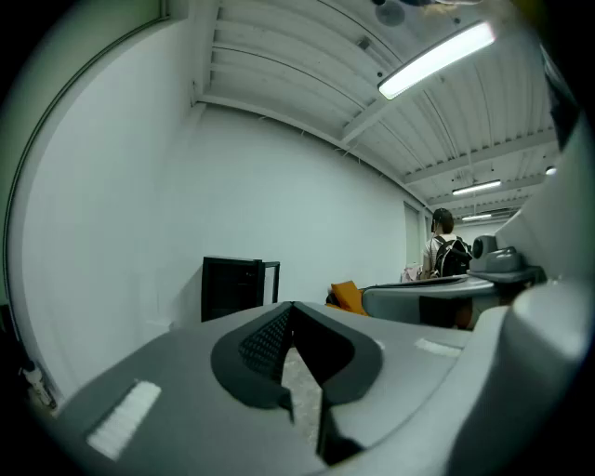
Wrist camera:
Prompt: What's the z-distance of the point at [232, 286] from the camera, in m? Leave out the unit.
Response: 1.09

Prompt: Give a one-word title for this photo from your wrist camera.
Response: Indoors

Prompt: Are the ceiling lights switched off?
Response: No, the ceiling lights are on.

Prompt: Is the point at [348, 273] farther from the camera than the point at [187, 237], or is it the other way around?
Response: point at [348, 273]

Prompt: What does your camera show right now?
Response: A fisheye view past grey gripper jaws shows a white-walled room with lit ceiling lights, a black boxy frame, something orange, and a person wearing a black backpack in the background.

